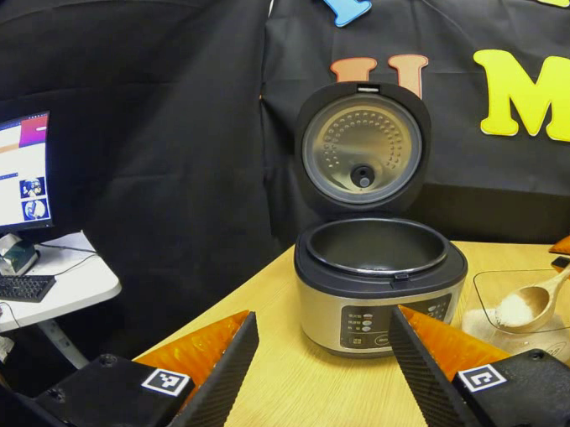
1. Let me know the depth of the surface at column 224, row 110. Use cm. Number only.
84.8
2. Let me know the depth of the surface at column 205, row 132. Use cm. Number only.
83.1
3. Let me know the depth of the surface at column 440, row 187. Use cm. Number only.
62.9
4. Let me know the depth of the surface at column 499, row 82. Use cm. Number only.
44.3
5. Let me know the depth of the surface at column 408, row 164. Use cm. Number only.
40.2
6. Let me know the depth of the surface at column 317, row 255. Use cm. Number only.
30.8
